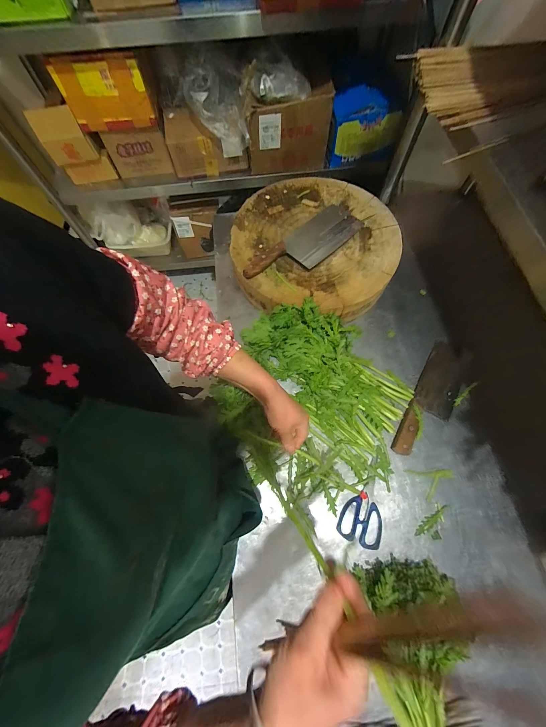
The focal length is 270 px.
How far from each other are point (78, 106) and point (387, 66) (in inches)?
44.04

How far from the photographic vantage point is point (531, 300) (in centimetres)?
68.4

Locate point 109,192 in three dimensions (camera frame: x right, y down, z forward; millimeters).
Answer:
(-688, -717, 1121)

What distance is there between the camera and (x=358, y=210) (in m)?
0.675

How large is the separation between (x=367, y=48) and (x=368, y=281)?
945mm

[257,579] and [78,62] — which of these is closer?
[257,579]

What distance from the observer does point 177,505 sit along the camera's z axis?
0.858 ft

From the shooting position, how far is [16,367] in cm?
17.2

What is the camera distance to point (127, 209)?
1.241m

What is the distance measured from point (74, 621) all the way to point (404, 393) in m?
0.595

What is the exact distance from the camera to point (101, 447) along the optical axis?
198 millimetres

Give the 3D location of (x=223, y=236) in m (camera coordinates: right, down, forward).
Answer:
(-0.138, -0.356, 0.746)

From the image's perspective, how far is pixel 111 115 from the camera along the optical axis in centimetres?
91.7

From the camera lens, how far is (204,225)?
4.286ft

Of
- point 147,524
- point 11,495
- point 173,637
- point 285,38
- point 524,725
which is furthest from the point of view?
point 285,38

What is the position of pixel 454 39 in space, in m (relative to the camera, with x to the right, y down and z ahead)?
(0.327, -0.586, 0.481)

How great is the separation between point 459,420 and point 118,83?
1.360 metres

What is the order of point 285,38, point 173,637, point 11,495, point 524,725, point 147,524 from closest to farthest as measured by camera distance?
1. point 11,495
2. point 147,524
3. point 173,637
4. point 524,725
5. point 285,38

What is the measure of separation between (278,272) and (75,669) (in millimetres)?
624

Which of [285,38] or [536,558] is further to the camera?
[285,38]

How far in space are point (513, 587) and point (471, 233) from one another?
838 mm

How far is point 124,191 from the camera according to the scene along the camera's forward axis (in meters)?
1.107

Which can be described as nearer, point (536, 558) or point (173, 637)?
point (173, 637)
